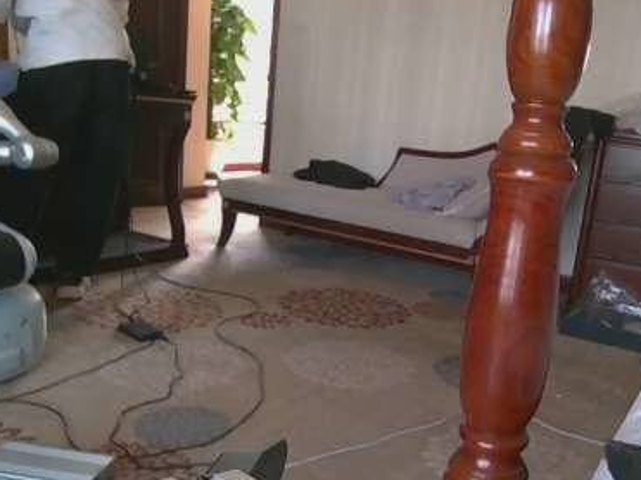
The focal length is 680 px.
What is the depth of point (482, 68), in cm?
370.5
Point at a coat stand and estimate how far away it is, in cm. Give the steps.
Location: (524, 221)
Endpoints: (491, 187), (566, 198)
Span in pixels = √((566 - 491)² + (198 - 187)²) = 76 px
Physical span ≈ 7.6 cm
Depth = focal length · physical span / span in pixels = 680 · 7.6 / 76 = 68.0 cm
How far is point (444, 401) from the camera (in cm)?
214.8
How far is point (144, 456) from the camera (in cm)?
161.2
